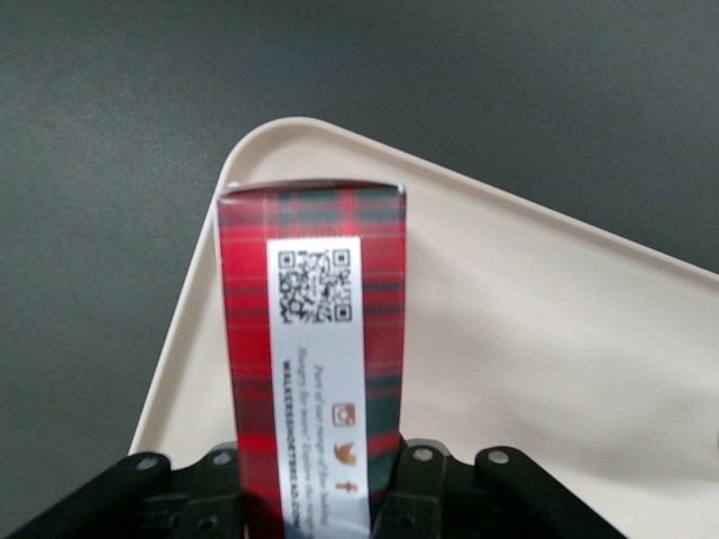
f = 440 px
[request] Is the spot at <318, 390> at less than 7 cm from the camera? Reply YES or NO.
[reply] NO
[request] Please determine how far apart the spot at <287, 463> and the spot at <513, 293> are. A rough figure will do. Tell me briefly.
[reply] About 15 cm, straight-line.
[request] Depth estimate for the spot at <287, 463>, please. A rough figure will do. Tell me briefly.
[reply] The depth is 9 cm.
[request] From the camera's point of view, is the spot at <513, 293> more than 10 cm away? Reply YES or NO.
[reply] YES
